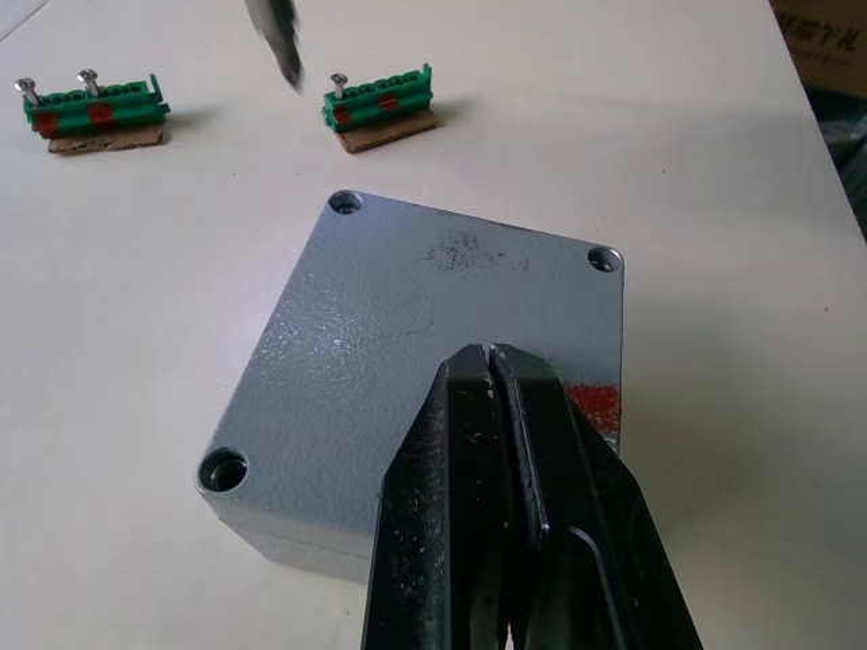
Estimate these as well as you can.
- Along its longest axis, how long is the small green component seen at (404,94)?
a. 3.3 cm
b. 2.3 cm
c. 4.6 cm
d. 6.5 cm
- c
- Not the length, the width: how wide is the small green component seen at (404,94)?
- 1.5 cm
